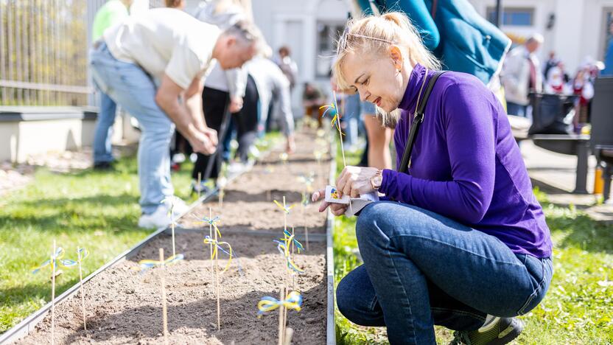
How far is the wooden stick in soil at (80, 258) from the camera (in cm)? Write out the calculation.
Edges: (83, 248), (83, 329)
True span ≈ 30.6 cm
Apparent span = 329 - 248 = 81 px
Focal length ≈ 560 px
Depth = focal length · true span / apparent span = 560 · 30.6 / 81 = 211.6 cm
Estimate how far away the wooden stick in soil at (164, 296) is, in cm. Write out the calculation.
Edges: (161, 248), (166, 344)
True span ≈ 30.5 cm
Apparent span = √((166 - 161)² + (344 - 248)²) = 96 px
Depth = focal length · true span / apparent span = 560 · 30.5 / 96 = 177.9 cm
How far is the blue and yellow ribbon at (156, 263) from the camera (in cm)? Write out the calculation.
Edges: (140, 266), (184, 255)
True span ≈ 15.0 cm
Apparent span = √((184 - 140)² + (266 - 255)²) = 45 px
Depth = focal length · true span / apparent span = 560 · 15.0 / 45 = 186.7 cm
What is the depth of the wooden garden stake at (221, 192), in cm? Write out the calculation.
Edges: (224, 176), (218, 204)
True span ≈ 21.1 cm
Apparent span = √((224 - 218)² + (204 - 176)²) = 29 px
Depth = focal length · true span / apparent span = 560 · 21.1 / 29 = 407.4 cm
